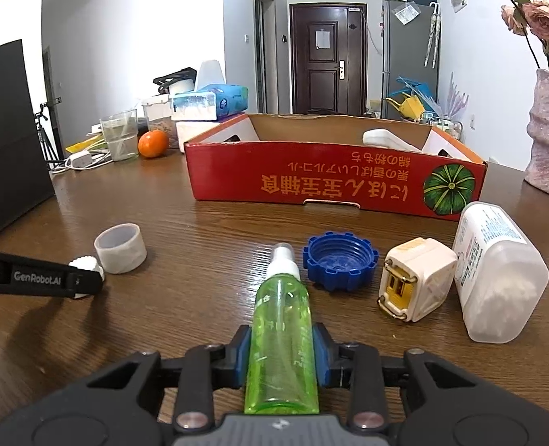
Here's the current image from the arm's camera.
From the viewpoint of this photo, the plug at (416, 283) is 6.1 inches away.
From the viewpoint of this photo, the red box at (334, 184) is 12.0 inches away.
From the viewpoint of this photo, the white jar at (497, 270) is 5.3 inches away.
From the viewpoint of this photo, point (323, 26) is 154.7 inches away.
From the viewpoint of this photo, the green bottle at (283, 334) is 4.7 inches away.
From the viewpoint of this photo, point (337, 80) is 169.5 inches away.
